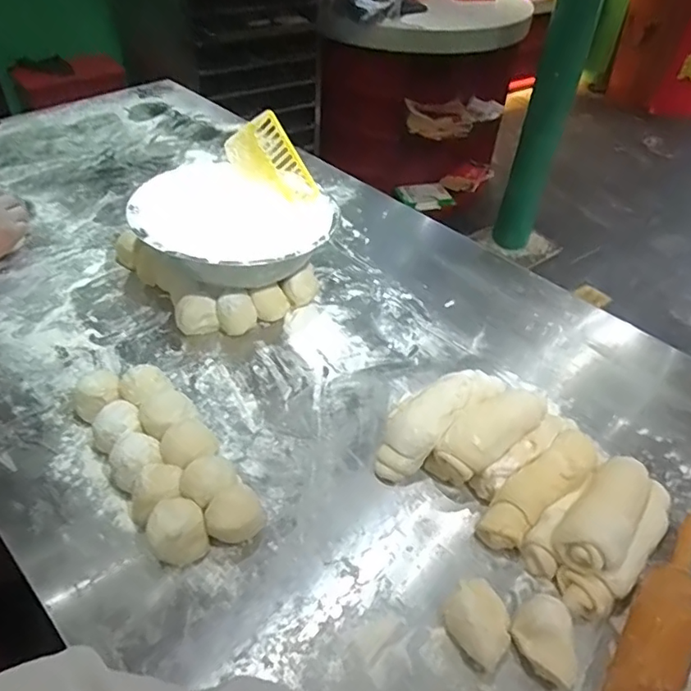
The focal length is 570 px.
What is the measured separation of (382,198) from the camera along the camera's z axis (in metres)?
1.076

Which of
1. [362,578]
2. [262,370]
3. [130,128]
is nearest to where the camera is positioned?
[362,578]

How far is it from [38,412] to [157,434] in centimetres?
16.6

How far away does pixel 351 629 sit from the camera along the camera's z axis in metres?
0.514

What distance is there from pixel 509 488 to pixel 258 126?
0.601 m

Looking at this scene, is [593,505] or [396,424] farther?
[396,424]

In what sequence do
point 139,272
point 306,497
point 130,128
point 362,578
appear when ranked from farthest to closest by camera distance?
point 130,128
point 139,272
point 306,497
point 362,578

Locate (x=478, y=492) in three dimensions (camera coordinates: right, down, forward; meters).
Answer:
(0.142, 0.157, 0.612)

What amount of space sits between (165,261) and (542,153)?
5.720 feet

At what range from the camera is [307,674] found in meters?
0.484

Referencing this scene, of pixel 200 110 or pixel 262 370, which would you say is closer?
pixel 262 370

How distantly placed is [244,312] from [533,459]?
0.414m

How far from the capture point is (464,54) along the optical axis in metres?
2.152

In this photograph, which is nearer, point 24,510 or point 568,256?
point 24,510

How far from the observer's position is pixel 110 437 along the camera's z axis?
0.602 metres

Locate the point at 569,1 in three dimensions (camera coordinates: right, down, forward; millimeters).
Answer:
(715, -1097, 1825)

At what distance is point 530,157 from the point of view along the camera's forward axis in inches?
84.50

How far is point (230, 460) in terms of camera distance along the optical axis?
632 mm

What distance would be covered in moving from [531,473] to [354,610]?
22.6 cm

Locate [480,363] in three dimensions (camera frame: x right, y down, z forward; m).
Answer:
(0.181, 0.025, 0.766)

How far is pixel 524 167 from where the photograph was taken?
2.167 metres

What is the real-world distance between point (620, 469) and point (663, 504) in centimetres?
5.8

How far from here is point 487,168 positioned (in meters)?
2.563
